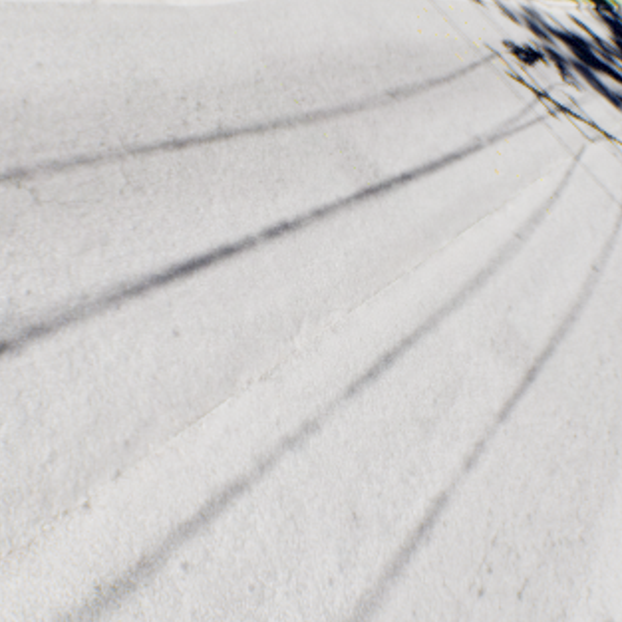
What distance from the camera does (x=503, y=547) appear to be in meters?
5.24

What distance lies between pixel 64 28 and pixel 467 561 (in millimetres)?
5762

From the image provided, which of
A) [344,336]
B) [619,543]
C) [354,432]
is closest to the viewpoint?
[354,432]

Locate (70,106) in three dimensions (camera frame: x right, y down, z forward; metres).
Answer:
(-2.00, -1.72, 5.27)

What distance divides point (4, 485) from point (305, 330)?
2575 mm

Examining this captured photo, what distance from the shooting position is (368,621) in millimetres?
4189

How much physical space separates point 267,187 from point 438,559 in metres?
3.60

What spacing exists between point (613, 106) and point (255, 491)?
16.6m

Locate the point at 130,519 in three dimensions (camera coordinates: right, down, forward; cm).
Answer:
(-102, 117, 370)

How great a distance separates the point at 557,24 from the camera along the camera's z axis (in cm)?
1883

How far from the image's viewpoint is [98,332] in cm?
424

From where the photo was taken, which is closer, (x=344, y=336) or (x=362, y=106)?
(x=344, y=336)

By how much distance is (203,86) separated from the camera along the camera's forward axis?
21.4 feet

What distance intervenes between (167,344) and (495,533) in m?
3.08

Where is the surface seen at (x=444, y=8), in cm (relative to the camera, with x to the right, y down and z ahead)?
(279, -635, 1295)

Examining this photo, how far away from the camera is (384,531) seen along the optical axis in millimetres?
4650

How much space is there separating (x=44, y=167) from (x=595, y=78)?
56.2 ft

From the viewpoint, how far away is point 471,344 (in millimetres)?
6609

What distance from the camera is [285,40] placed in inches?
319

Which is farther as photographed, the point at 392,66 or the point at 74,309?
the point at 392,66

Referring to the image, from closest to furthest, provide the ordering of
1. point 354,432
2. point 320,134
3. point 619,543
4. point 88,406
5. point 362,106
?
1. point 88,406
2. point 354,432
3. point 619,543
4. point 320,134
5. point 362,106

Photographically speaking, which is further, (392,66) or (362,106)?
(392,66)

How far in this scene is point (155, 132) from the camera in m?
5.69
